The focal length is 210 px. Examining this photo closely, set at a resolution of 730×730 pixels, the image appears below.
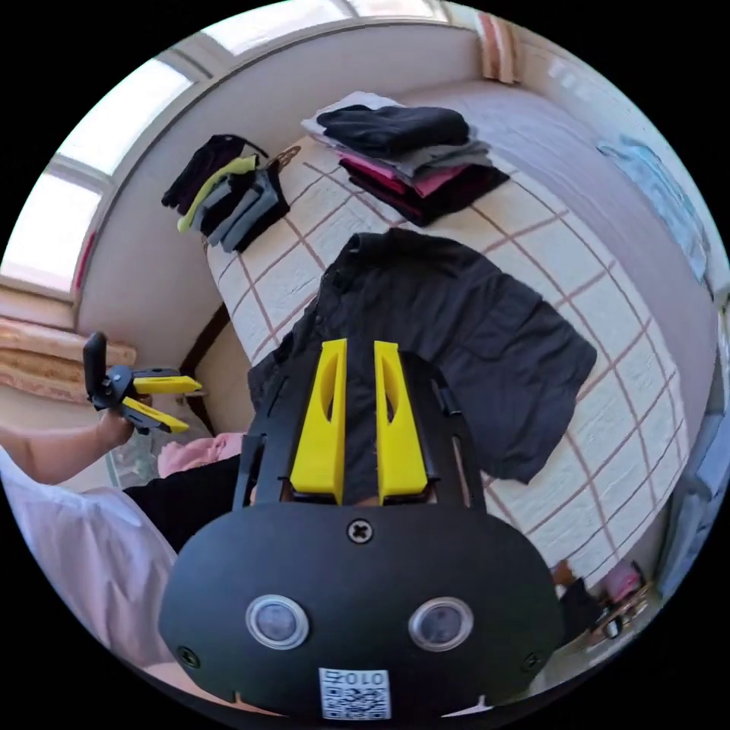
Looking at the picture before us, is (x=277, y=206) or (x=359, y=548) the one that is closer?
(x=359, y=548)

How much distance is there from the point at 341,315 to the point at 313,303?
85 mm

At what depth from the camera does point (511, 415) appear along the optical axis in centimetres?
30.7

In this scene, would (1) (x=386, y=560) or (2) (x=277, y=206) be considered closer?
(1) (x=386, y=560)

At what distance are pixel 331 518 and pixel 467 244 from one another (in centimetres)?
52.1

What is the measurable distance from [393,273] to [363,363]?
7.64 inches

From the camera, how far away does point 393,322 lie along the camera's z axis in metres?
0.392

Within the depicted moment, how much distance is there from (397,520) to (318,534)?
0.021m

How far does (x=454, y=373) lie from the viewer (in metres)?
0.345

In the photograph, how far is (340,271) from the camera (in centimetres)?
42.7

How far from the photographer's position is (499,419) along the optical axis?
1.032 feet

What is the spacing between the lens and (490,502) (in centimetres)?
33.0

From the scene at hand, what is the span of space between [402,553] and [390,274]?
1.431 feet

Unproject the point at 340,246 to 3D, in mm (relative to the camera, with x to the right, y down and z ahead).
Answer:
(-59, -308, 466)

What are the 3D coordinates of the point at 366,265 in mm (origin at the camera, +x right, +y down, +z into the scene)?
(3, -225, 414)

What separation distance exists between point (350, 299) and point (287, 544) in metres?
0.429

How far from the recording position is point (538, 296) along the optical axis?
31.2cm

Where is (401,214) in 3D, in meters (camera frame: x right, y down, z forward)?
(0.086, -0.373, 0.414)

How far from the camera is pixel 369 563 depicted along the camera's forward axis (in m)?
0.039

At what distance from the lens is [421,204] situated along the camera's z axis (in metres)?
0.389
